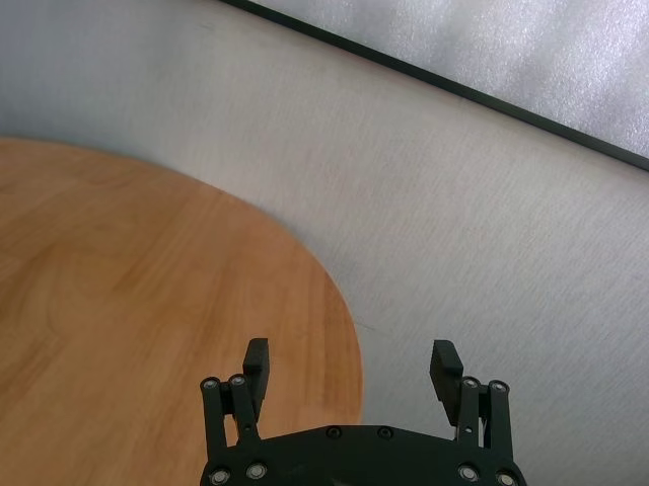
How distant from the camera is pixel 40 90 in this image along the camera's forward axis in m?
0.608

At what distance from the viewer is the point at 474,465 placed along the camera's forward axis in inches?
3.98

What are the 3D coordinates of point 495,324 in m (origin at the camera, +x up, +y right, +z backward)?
(-0.114, 0.245, -0.570)

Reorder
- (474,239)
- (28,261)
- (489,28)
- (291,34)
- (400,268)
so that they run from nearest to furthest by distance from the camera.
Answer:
(28,261) → (489,28) → (291,34) → (474,239) → (400,268)

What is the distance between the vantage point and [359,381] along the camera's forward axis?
0.354m

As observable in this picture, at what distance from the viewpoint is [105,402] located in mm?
262

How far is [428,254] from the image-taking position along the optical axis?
554 mm

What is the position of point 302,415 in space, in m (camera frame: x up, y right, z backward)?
(-0.130, -0.017, -0.304)

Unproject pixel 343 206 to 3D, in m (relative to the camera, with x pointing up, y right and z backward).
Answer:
(0.055, 0.026, -0.558)

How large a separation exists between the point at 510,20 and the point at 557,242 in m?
0.268

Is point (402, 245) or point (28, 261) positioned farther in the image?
point (402, 245)

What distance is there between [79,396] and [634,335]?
0.631 metres

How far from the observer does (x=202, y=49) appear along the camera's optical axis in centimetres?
52.0

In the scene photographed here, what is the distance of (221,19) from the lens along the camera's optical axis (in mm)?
499

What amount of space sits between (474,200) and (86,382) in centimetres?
45.2

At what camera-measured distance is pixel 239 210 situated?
56.1 cm

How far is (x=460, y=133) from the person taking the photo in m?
0.481

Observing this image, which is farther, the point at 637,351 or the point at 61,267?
the point at 637,351

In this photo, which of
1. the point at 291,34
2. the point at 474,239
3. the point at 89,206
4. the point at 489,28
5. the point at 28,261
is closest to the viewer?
the point at 28,261

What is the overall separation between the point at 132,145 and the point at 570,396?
2.480 feet

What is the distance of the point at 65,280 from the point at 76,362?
94mm

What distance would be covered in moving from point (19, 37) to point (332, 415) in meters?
0.684
